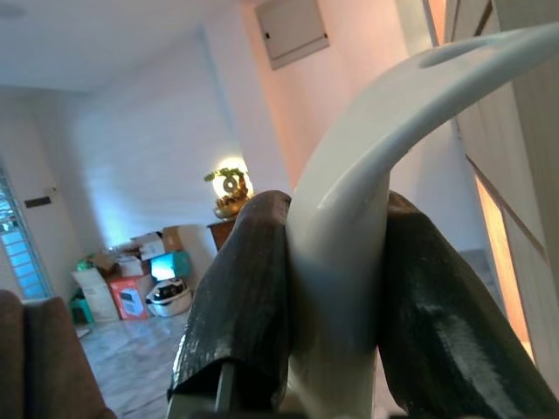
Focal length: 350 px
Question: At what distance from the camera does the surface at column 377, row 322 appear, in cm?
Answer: 7.0 cm

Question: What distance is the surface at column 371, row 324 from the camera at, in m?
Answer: 0.070 m

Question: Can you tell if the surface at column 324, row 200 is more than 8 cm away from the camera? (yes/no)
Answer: no

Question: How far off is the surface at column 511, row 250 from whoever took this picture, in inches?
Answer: 31.9 in

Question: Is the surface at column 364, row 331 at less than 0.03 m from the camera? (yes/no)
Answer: no

